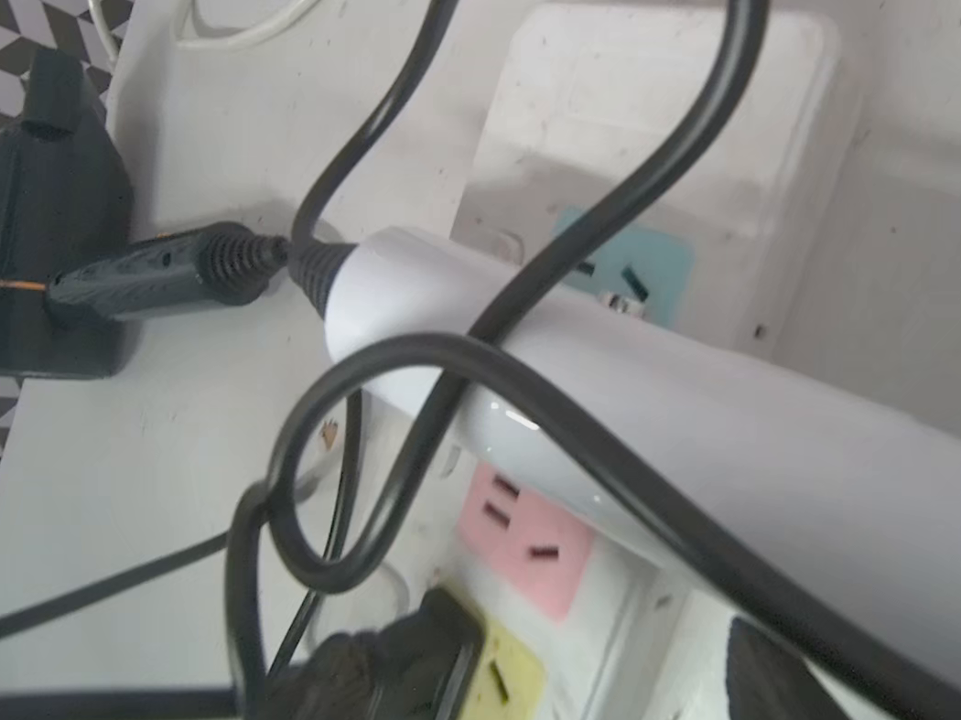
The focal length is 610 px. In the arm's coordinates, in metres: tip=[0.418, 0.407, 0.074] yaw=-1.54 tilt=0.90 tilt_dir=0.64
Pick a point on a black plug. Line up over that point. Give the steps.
Black plug: pixel (432, 670)
Spot straight below the gripper: (618, 614)
Error right in the picture ≈ -0.039 m
Error up in the picture ≈ -0.014 m
Picture right, in the arm's axes = (cos(yaw), sin(yaw)) = (cos(-1.54), sin(-1.54)) = (0.031, -1.000)
Picture up, in the arm's axes = (-sin(yaw), cos(yaw)) = (1.000, 0.031)
Move = error right × picture right + error up × picture up = -0.039 × (0.031, -1.000) + (-0.014) × (1.000, 0.031) = (-0.015, 0.039) m
New position = tip + move = (0.418, 0.407) + (-0.015, 0.039) = (0.403, 0.446) m
Length of the move = √((-0.015)² + 0.039²) = 0.042 m
Lined up before the move (within 0.02 m)? 0.042 ≥ 0.02, so no
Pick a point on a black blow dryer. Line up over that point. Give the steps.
Black blow dryer: pixel (38, 267)
Spot straight below the gripper: (618, 614)
Error right in the picture ≈ -0.286 m
Error up in the picture ≈ 0.110 m
Picture right, in the arm's axes = (cos(yaw), sin(yaw)) = (cos(-1.54), sin(-1.54)) = (0.031, -1.000)
Picture up, in the arm's axes = (-sin(yaw), cos(yaw)) = (1.000, 0.031)
Move = error right × picture right + error up × picture up = -0.286 × (0.031, -1.000) + 0.110 × (1.000, 0.031) = (0.101, 0.289) m
New position = tip + move = (0.418, 0.407) + (0.101, 0.289) = (0.519, 0.696) m
Length of the move = √(0.101² + 0.289²) = 0.306 m
Lined up before the move (within 0.02 m)? 0.306 ≥ 0.02, so no
